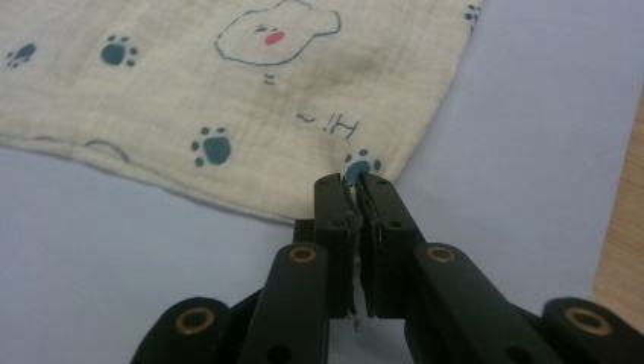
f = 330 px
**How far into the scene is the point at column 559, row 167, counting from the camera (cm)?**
12.9

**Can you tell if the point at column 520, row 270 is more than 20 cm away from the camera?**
no

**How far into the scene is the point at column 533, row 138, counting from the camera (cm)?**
13.4

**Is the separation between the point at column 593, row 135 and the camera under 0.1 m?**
no

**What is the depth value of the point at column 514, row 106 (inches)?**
5.6

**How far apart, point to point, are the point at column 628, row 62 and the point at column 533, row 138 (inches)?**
2.3

